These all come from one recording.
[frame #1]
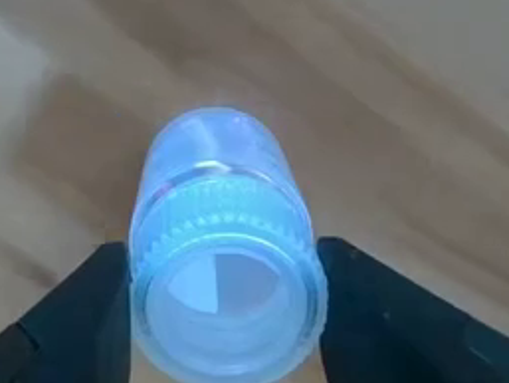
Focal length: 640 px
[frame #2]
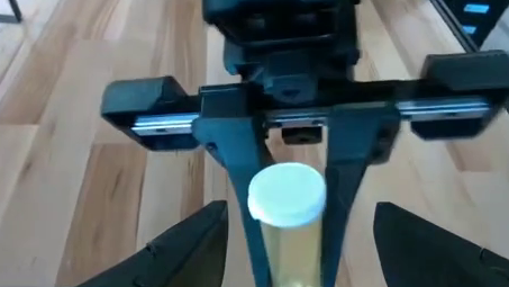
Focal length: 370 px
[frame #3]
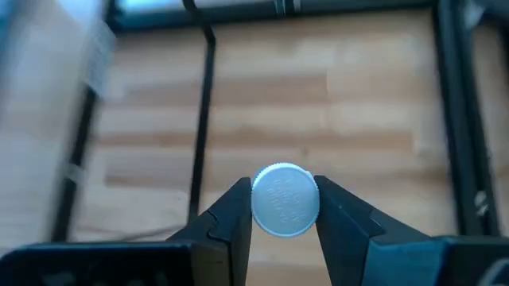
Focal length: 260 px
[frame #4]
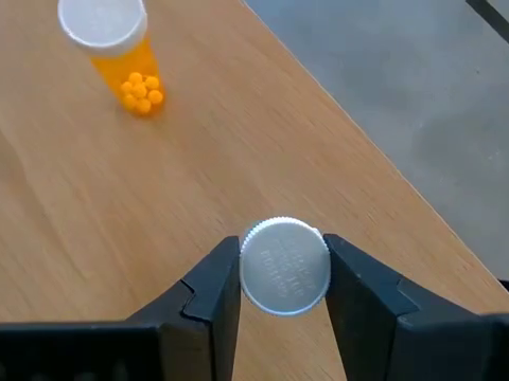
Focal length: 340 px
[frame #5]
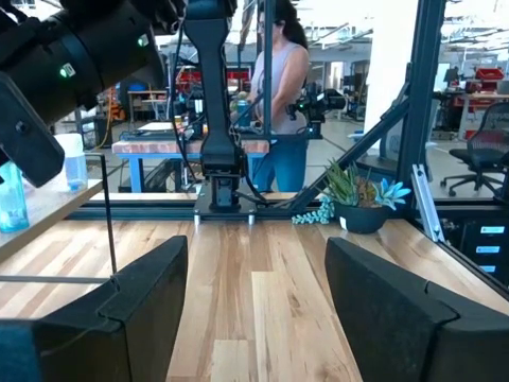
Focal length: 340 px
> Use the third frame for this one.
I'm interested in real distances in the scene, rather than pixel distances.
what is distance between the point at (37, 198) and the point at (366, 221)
35.0 centimeters
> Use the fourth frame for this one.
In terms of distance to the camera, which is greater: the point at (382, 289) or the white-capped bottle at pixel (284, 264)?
the white-capped bottle at pixel (284, 264)
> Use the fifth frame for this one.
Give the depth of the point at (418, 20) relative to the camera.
60.7 centimeters
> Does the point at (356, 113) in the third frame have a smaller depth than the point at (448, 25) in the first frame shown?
no
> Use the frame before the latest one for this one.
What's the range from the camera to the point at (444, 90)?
130.8 centimeters
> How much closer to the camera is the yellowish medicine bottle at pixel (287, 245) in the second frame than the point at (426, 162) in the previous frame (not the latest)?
112.4 centimeters
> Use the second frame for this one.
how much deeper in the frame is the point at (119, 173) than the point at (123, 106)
11.1 centimeters
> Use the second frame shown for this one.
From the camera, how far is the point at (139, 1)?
44.0 centimeters
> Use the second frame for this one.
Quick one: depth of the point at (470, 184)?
30.6 centimeters
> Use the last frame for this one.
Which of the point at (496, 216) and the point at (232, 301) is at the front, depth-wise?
the point at (232, 301)
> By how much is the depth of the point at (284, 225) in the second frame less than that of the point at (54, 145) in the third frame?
17.7 centimeters
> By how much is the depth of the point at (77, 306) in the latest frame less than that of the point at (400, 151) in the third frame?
17.2 centimeters
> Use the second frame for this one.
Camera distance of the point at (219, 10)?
11.8 centimeters
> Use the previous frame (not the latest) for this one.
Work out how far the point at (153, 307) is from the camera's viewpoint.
6.3 centimeters
